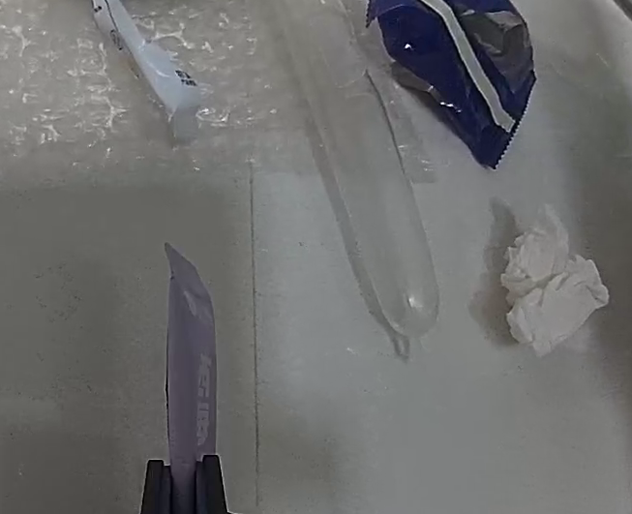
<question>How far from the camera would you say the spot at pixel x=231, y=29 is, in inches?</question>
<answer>8.9 inches</answer>
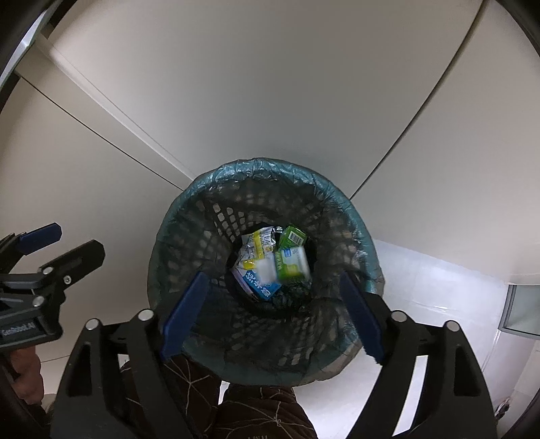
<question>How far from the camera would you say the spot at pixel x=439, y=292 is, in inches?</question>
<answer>24.7 inches</answer>
